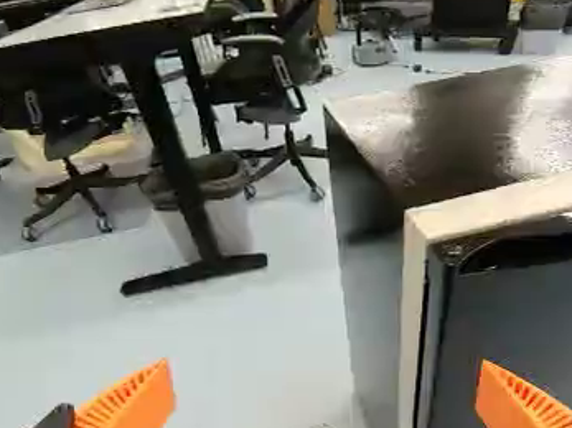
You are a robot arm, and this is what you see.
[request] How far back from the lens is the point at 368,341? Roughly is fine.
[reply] It's roughly 0.65 meters from the lens.
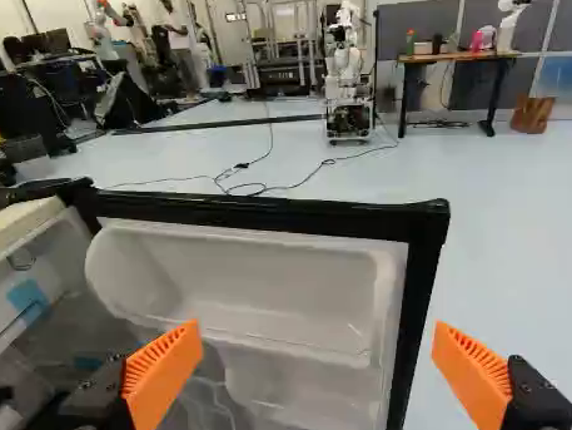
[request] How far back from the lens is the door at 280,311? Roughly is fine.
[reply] It's roughly 0.40 meters from the lens.
